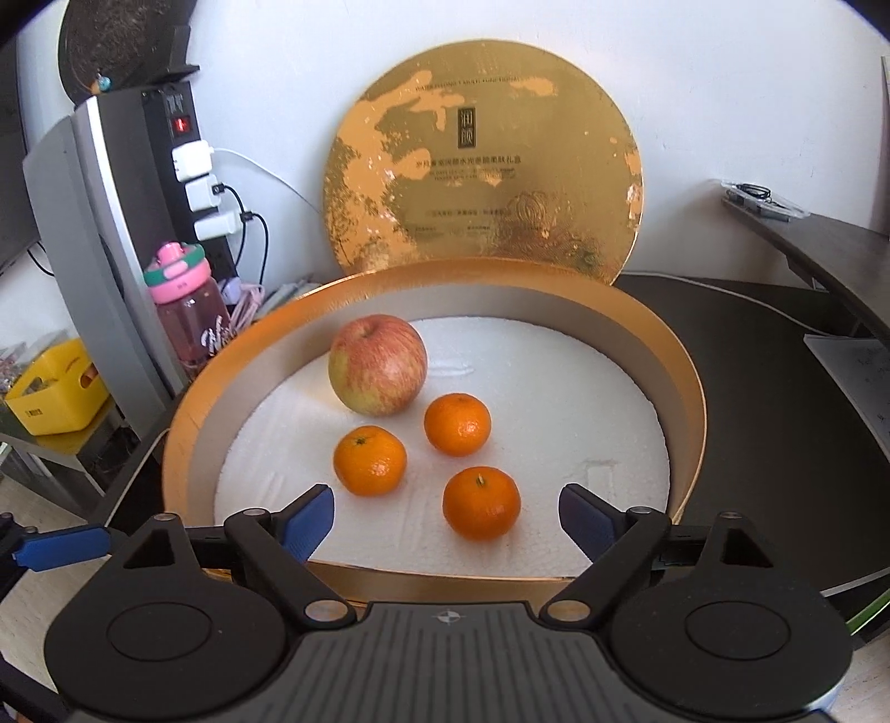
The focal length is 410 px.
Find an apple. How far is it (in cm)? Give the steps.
Location: (378, 355)
Edges: (377, 314), (377, 416)
Span in pixels = 416 − 314 = 102 px
Actual span ≈ 7.9 cm
Distance from the camera = focal length × actual span ÷ span in pixels = 410 × 7.9 ÷ 102 = 31.8 cm
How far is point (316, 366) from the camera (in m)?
0.398
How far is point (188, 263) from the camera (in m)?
0.317
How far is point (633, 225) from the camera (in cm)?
35.8
